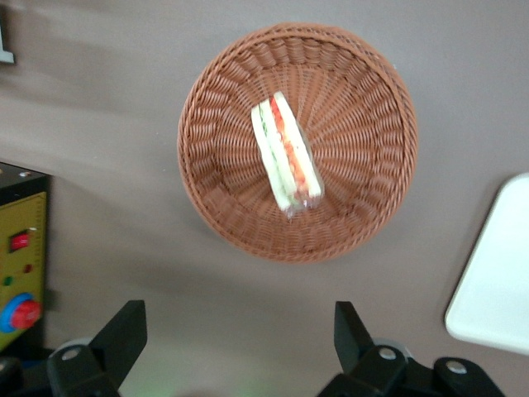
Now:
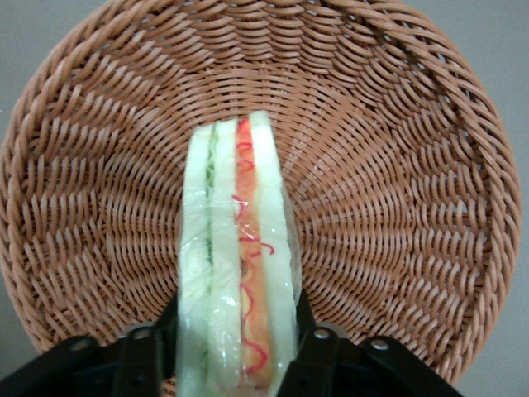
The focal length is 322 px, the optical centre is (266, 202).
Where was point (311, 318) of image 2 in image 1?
on the gripper
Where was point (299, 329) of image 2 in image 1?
on the gripper
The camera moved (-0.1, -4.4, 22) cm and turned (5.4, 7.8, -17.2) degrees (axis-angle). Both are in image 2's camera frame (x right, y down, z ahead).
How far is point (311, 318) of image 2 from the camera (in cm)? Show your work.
In image 1: it moves with the camera, so can't triangulate
Estimated depth ≈ 12.8 cm
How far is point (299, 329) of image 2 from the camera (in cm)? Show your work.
In image 1: it moves with the camera, so can't triangulate
Estimated depth ≈ 12.5 cm
